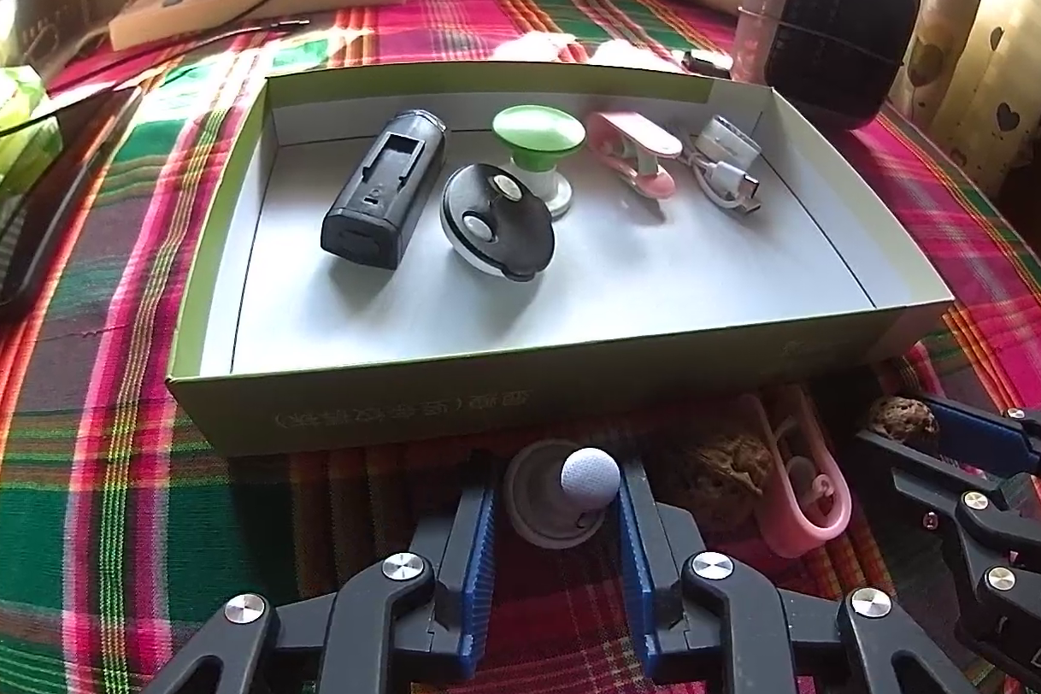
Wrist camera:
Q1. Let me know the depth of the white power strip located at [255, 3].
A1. Close to 29 centimetres.

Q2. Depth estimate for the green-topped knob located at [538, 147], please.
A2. Roughly 17 centimetres.

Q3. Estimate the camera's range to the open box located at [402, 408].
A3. Somewhere near 11 centimetres.

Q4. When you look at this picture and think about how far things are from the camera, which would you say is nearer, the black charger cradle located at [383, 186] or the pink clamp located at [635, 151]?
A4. The black charger cradle is closer.

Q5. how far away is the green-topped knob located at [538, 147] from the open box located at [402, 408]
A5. Best guess: 10 centimetres.

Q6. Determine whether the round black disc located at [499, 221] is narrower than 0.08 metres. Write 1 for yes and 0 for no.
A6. 1

